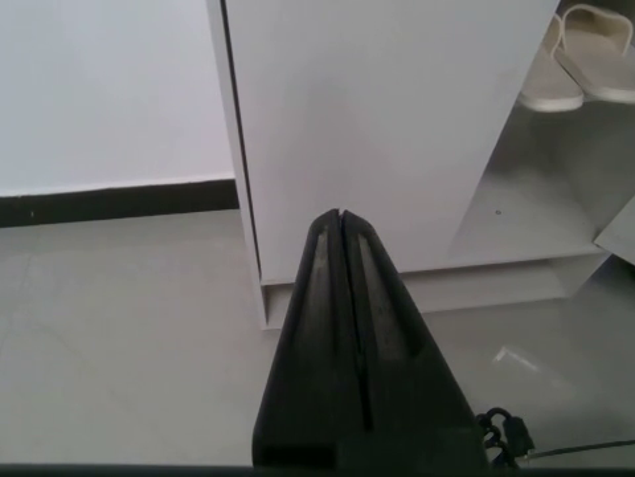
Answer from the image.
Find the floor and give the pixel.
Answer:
81,345
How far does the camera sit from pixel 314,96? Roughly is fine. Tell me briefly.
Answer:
It's about 0.38 m away.
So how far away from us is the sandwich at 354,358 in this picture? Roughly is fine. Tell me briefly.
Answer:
I can't see the sandwich here.
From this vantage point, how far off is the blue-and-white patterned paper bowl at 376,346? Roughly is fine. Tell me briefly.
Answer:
I can't spot any blue-and-white patterned paper bowl.
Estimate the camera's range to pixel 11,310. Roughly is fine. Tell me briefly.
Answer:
Maybe 0.72 m.
